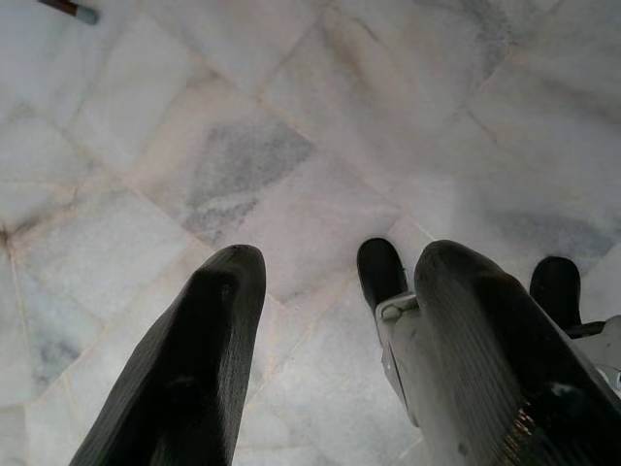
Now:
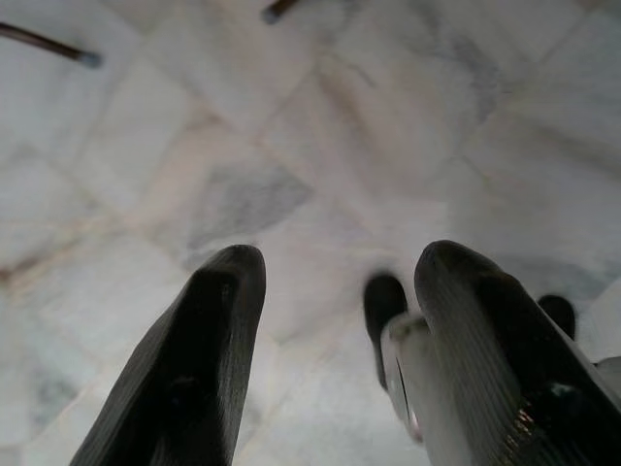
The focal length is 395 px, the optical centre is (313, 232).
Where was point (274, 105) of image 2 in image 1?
[274, 60]
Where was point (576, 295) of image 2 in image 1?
[583, 252]
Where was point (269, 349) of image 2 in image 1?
[270, 307]
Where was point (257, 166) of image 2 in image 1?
[258, 122]
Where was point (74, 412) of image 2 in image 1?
[76, 371]
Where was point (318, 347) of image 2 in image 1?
[320, 305]
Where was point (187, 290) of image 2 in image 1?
on the gripper
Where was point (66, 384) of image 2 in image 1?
[68, 345]
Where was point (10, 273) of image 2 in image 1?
[10, 234]
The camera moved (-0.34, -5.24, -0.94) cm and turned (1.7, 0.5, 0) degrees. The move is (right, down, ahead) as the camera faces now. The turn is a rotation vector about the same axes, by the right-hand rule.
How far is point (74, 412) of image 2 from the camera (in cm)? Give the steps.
Match in image 1: (76, 371)
Lens distortion: small
With the camera's turn undone = (76, 371) rotated by (-1.7, -0.5, 0) degrees = (69, 385)
Shift in y = 385 - 412 = -27 px
Pixels from centre = 385 - 232 = 153 px
Depth = (focal length * move down - pixels from centre * move ahead) / shift = (395 * (-5.24) - 153 * (-0.94)) / (-27) = (-2069.8 - (-143.82)) / (-27) = -1925.98 / (-27) = 71.3 cm
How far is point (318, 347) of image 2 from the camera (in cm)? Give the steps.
Match in image 1: (320, 305)
Lens distortion: small
With the camera's turn undone = (320, 305) rotated by (-1.7, -0.5, 0) degrees = (317, 317)
Shift in y = 317 - 347 = -30 px
Pixels from centre = 317 - 232 = 85 px
Depth = (focal length * move down - pixels from centre * move ahead) / shift = (395 * (-5.24) - 85 * (-0.94)) / (-30) = (-2069.8 - (-79.9)) / (-30) = -1989.9 / (-30) = 66.3 cm
